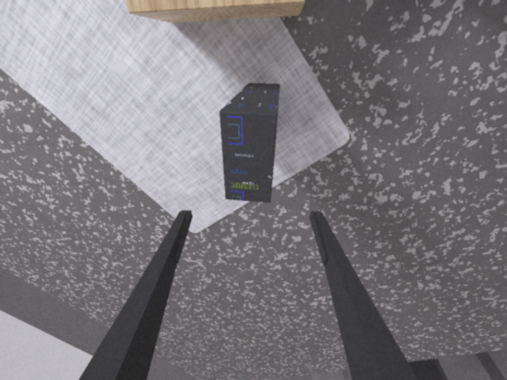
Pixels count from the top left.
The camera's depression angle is 57°.
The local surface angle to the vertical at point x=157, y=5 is 90°.
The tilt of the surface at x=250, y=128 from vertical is 90°.
